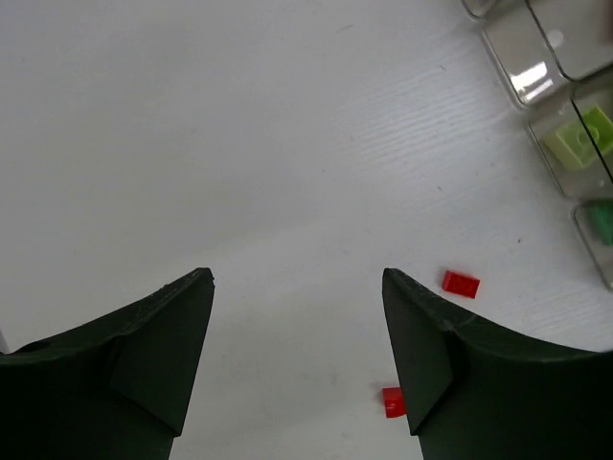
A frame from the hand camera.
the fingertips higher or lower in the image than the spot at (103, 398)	higher
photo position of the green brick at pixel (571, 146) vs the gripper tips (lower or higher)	higher
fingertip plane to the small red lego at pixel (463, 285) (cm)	7.2
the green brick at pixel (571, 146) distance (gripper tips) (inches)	9.2
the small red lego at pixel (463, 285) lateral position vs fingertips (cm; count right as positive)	12.6
